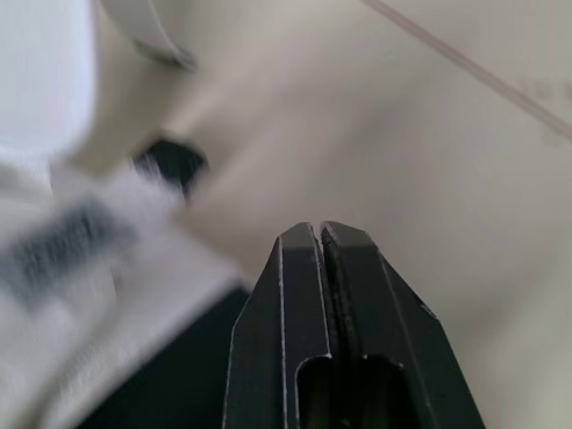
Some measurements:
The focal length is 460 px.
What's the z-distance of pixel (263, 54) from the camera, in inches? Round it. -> About 7in.
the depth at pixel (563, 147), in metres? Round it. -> It's 0.17m away.
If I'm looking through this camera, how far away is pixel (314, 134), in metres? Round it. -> The depth is 0.17m.
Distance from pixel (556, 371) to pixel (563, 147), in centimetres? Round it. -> It's about 8cm.
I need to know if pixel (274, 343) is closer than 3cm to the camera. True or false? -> False.
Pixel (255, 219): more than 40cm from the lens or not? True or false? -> False.
